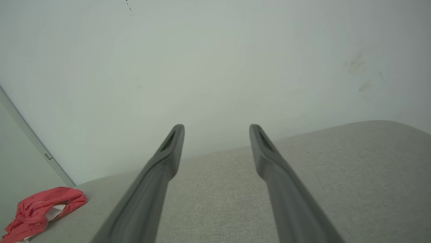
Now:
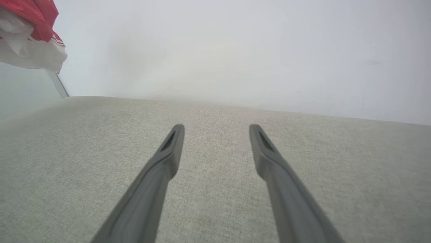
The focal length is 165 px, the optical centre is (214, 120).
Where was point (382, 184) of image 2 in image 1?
[303, 180]
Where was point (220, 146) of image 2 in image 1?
[205, 188]
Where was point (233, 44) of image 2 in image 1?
[200, 107]
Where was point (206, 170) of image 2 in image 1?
[199, 207]
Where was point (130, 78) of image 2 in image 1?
[127, 153]
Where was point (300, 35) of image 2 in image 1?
[242, 90]
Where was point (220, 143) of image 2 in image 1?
[205, 186]
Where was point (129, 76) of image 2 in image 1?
[126, 152]
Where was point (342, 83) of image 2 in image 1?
[285, 111]
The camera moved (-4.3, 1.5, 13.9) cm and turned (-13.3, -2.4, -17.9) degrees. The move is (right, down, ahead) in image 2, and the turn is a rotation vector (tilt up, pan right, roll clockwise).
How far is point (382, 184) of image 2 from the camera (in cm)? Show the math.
Match in image 1: (303, 180)
Lens distortion: too large to triangulate
Depth: about 17.1 cm
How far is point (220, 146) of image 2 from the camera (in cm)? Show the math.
Match in image 1: (205, 188)
Lens distortion: small
With the camera's turn undone = (205, 188) rotated by (13.3, 2.4, 17.9) degrees = (199, 142)
Disparity in x = 199 - 220 = -21 px
Pixels from centre = 199 - 214 = -15 px
Depth = (focal length * move right - pixels from centre * move ahead) / disparity = (165 * (-4.3) - (-15) * 13.9) / (-21) = (-709.5 - (-208.5)) / (-21) = -501 / (-21) = 23.9 cm
